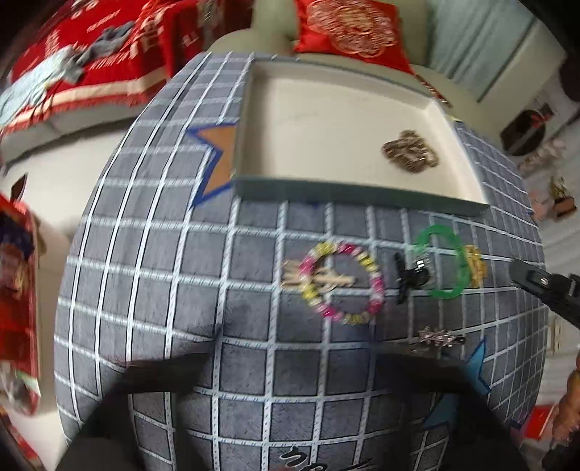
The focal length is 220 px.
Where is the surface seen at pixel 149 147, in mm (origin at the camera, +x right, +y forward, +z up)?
(-155, 189, 109)

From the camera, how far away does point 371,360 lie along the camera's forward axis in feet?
0.51

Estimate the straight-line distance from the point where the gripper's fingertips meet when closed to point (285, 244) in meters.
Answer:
0.06

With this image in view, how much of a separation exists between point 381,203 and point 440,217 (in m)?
0.09

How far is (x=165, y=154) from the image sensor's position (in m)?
0.19

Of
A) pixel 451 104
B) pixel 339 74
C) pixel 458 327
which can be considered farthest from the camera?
pixel 451 104

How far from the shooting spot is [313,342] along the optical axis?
15.5 cm

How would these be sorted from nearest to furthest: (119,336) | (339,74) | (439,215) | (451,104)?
(119,336), (439,215), (339,74), (451,104)

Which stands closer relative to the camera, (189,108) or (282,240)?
(282,240)

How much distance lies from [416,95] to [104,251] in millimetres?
457

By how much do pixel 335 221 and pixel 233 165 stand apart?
0.10 m

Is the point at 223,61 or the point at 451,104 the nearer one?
the point at 223,61

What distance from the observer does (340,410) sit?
0.457ft

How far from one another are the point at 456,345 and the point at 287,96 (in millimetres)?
343

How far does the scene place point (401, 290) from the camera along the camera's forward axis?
0.18m

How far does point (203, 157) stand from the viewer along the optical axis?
7.57 inches

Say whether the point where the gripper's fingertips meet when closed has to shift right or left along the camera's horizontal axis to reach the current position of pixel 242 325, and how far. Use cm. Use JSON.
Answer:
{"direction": "left", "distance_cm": 3.6}

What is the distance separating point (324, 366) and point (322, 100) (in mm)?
291

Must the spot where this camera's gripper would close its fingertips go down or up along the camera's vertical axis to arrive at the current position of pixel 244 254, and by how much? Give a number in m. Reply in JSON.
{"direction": "up", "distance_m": 0.029}

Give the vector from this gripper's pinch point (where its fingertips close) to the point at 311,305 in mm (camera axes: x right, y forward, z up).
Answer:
(14, 33, -9)

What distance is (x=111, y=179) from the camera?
0.17m

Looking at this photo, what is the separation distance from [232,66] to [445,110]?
23.61 inches

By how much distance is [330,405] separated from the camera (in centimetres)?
14.0

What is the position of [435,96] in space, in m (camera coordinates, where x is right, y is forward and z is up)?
(0.443, 0.469, 0.469)

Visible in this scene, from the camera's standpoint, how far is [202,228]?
0.17 metres

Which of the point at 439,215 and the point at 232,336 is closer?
the point at 232,336

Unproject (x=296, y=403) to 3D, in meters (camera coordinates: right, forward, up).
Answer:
(0.003, 0.138, -0.116)
